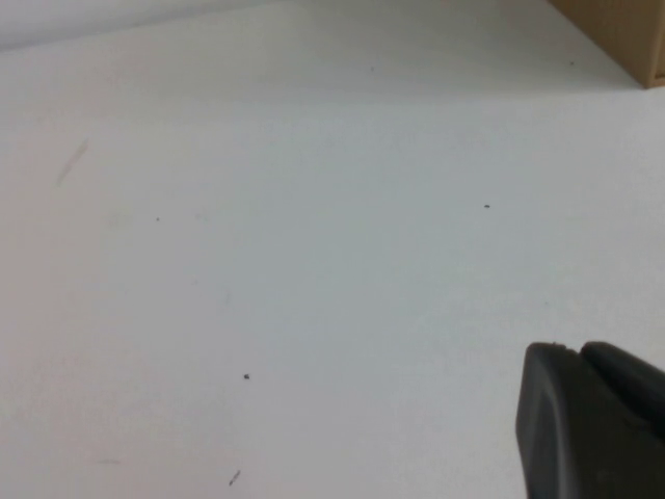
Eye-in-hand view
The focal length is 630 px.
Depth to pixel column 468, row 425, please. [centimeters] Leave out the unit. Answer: 24.8
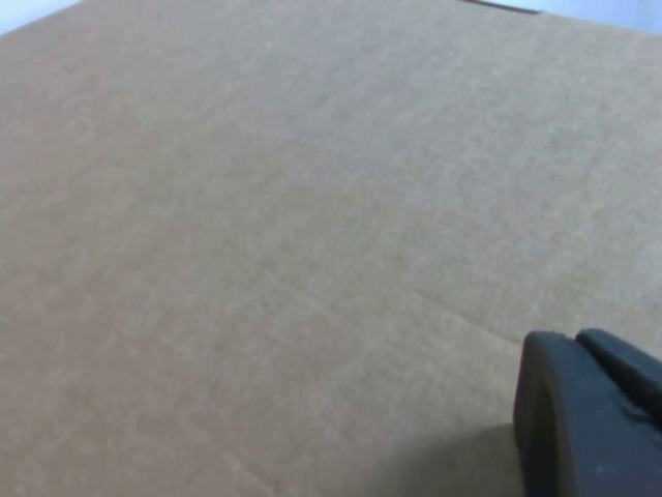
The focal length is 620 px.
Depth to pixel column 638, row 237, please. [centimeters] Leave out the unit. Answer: 18.9
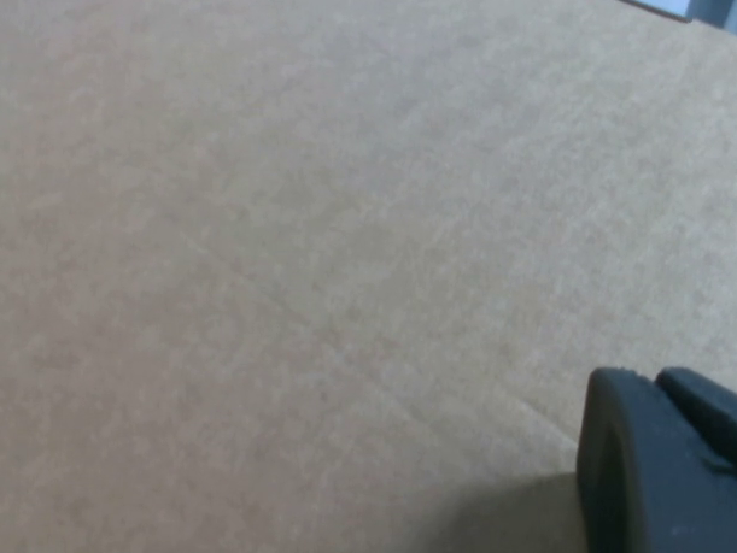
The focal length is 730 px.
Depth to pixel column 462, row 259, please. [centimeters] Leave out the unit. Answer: 18.0
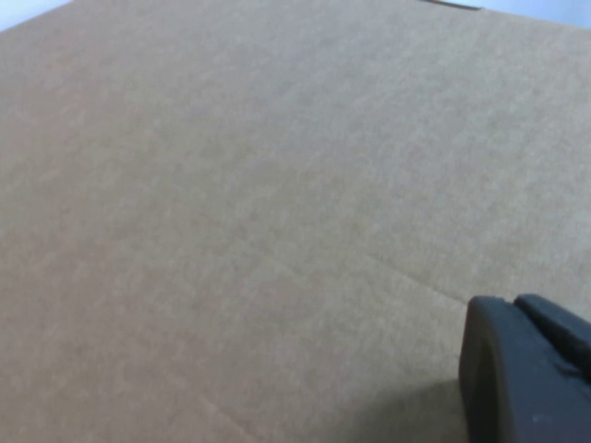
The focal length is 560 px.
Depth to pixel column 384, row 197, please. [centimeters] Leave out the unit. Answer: 20.5
